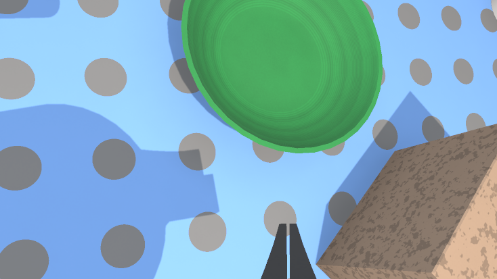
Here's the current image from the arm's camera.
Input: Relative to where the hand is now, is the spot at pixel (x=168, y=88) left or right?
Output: left
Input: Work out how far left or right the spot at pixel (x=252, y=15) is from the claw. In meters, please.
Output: That's 0.022m to the left.
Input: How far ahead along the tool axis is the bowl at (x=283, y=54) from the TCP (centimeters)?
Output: Around 15.8cm to go.
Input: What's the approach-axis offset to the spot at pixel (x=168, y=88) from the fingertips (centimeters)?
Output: Roughly 11.8cm ahead of the tips.
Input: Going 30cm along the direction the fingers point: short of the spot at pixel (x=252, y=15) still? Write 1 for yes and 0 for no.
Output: 0
